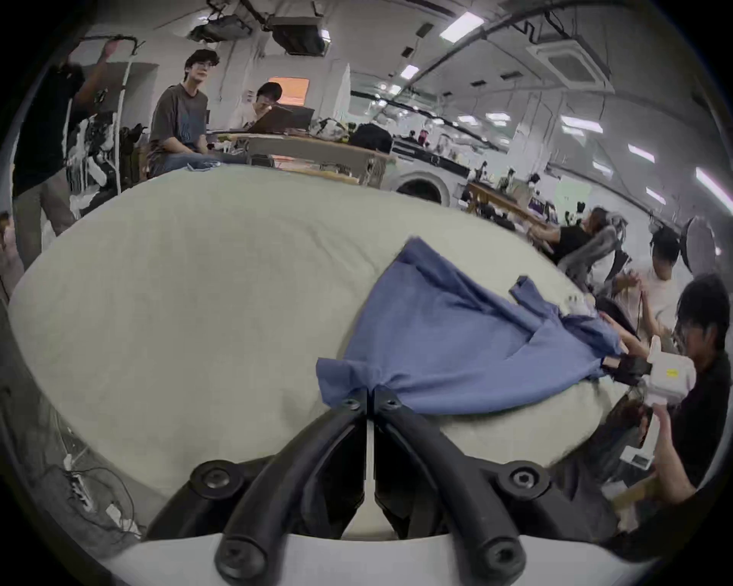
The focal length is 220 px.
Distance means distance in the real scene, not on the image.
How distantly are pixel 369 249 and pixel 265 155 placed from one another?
1236 millimetres

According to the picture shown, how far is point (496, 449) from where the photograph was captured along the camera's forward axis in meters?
0.154

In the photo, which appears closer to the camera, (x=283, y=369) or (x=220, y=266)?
(x=283, y=369)

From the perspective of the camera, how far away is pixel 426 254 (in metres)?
0.351

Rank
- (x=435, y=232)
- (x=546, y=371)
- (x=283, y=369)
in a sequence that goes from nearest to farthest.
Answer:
1. (x=283, y=369)
2. (x=546, y=371)
3. (x=435, y=232)

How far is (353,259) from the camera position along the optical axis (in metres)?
0.346

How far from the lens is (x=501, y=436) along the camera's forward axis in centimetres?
16.6

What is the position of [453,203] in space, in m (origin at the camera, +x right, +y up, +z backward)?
(0.621, 0.649, -1.397)

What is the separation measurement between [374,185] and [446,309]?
1251 millimetres

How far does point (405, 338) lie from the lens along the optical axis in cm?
21.7

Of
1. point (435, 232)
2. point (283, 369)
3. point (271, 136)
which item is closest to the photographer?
point (283, 369)

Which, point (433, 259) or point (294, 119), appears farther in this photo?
point (294, 119)

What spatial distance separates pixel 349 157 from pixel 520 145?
6.635 meters

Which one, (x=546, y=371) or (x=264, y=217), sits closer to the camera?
(x=546, y=371)

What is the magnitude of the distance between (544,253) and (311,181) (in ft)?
4.619

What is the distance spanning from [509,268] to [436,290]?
400 mm

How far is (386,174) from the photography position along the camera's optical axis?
4.079 ft

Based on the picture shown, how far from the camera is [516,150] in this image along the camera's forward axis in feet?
14.622

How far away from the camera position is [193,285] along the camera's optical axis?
21.0 centimetres

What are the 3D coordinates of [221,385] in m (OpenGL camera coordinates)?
(-0.119, -0.075, -0.143)

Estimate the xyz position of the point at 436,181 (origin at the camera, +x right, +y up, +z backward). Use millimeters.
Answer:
(466, 755, -1283)

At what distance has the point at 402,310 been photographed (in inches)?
10.60

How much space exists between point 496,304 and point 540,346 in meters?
0.109
